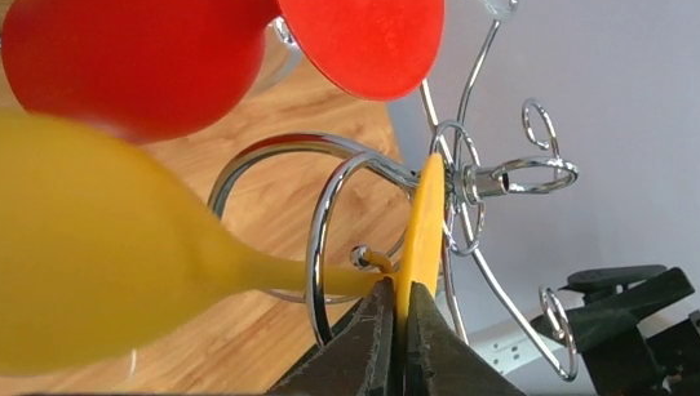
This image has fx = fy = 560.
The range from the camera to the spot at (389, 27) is 6.6in.
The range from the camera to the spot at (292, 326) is 24.2in.
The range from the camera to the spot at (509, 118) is 32.4in.
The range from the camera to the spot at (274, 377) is 22.8in.
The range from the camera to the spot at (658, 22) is 27.4in.
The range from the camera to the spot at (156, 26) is 7.7in.
